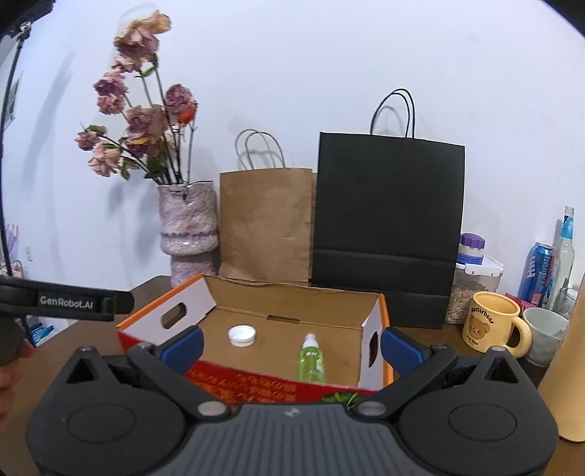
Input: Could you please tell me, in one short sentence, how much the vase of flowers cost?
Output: I'm sorry, but I can't tell its price from the photo.
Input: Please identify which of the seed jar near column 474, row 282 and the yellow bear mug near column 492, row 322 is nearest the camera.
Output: The yellow bear mug.
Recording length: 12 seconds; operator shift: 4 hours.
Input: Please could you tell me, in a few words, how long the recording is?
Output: 12 seconds
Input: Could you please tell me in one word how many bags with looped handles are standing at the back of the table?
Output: Two
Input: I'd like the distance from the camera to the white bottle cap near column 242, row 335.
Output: 40.4 centimetres.
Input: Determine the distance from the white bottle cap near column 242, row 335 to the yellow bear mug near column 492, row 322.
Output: 40.1 centimetres.
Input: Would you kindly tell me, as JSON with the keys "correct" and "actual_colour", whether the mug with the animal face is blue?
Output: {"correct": false, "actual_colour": "yellow"}
